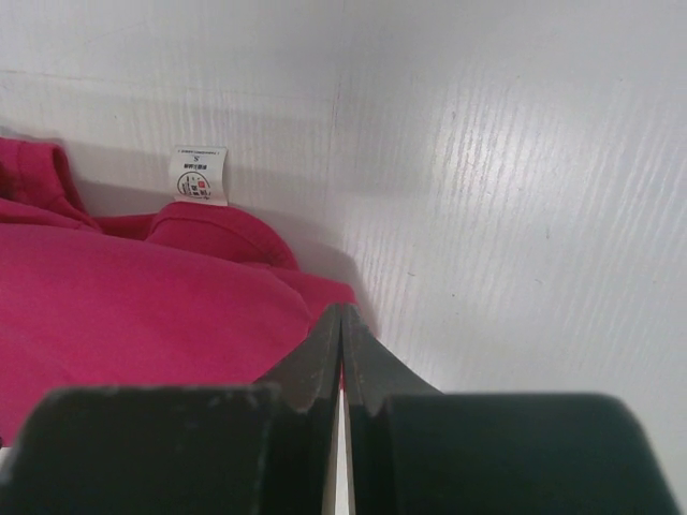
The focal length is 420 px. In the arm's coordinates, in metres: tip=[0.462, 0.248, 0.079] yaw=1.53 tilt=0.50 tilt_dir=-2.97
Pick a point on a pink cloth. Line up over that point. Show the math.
Pink cloth: at (189, 292)
Spot straight below the gripper: (357, 250)
Gap right in the picture ≈ -0.060 m
Gap up in the picture ≈ 0.002 m
Picture right, in the arm's axes = (cos(yaw), sin(yaw)) = (cos(1.53), sin(1.53)) = (0.041, 0.999)
Picture up, in the arm's axes = (-sin(yaw), cos(yaw)) = (-0.999, 0.041)
Move = gap right * picture right + gap up * picture up = -0.060 * (0.041, 0.999) + 0.002 * (-0.999, 0.041) = (-0.004, -0.060) m
Goal = tip + move = (0.462, 0.248) + (-0.004, -0.060) = (0.458, 0.188) m
Length of the move = sqrt((-0.004)^2 + (-0.060)^2) = 0.060 m
Already lined up (within 0.02 m)? 0.060 >= 0.02, so no
